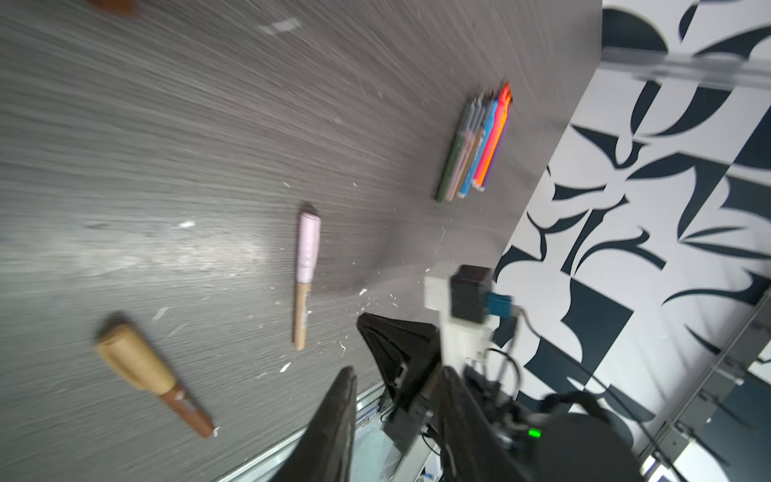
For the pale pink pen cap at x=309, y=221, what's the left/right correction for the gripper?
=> 0.065 metres left
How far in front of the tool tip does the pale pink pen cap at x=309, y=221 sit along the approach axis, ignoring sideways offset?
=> 0.130 metres
